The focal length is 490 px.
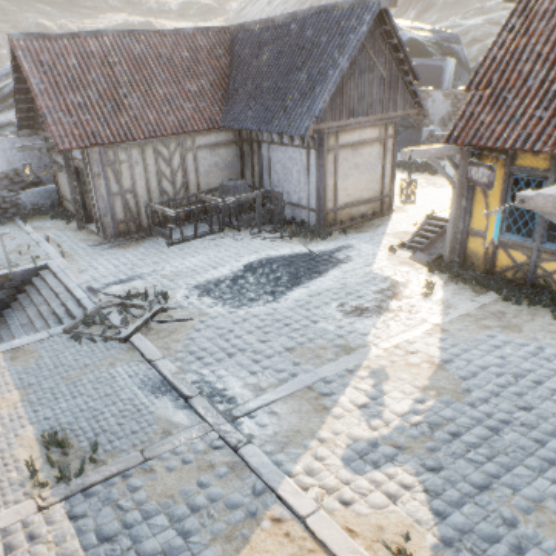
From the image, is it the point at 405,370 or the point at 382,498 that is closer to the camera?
the point at 382,498

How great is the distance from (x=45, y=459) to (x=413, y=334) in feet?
21.7

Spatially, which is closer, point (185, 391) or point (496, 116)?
point (185, 391)

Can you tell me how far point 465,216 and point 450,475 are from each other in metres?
6.90

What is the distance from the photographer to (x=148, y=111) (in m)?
15.6

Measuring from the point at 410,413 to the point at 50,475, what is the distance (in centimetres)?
515

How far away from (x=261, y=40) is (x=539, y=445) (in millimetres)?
15044

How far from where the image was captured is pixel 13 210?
18739mm

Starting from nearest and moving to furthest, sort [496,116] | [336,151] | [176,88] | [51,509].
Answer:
[51,509] → [496,116] → [336,151] → [176,88]

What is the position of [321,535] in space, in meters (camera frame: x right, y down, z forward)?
(0.46, 2.83, 5.27)

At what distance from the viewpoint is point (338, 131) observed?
14.4m

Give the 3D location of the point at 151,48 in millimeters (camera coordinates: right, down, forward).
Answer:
(-4321, -7679, 16912)

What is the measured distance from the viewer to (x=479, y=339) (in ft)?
30.1

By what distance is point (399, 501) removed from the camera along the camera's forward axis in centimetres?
578

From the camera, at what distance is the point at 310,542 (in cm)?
525

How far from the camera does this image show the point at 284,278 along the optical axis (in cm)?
1218

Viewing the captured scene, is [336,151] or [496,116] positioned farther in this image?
[336,151]

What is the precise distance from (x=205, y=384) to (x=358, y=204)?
9.39 meters

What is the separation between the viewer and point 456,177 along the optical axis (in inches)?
447

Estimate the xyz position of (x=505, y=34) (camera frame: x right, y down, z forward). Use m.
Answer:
(4.71, -5.05, 11.19)

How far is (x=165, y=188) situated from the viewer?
52.9ft

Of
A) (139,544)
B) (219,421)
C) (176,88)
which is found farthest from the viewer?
(176,88)

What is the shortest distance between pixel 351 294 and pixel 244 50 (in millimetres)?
10846
